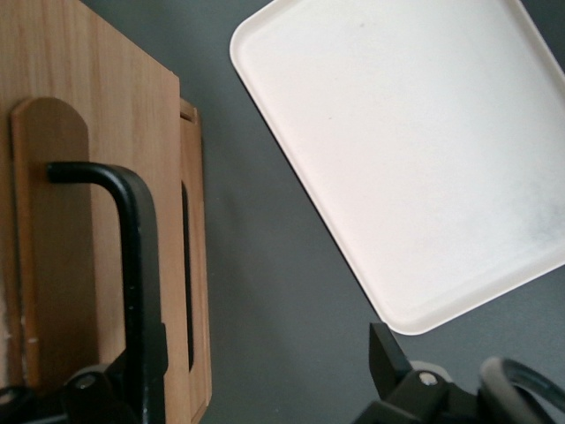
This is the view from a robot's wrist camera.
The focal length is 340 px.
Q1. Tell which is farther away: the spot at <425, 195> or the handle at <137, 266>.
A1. I'd go with the spot at <425, 195>.

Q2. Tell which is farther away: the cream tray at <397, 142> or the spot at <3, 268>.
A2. I'd go with the cream tray at <397, 142>.

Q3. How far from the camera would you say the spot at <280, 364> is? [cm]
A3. That's 39.2 centimeters.

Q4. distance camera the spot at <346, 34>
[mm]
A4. Close to 354 millimeters.

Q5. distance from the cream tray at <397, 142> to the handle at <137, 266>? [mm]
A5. It comes to 307 millimeters.

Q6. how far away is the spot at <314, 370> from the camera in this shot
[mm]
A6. 387 millimeters, roughly.

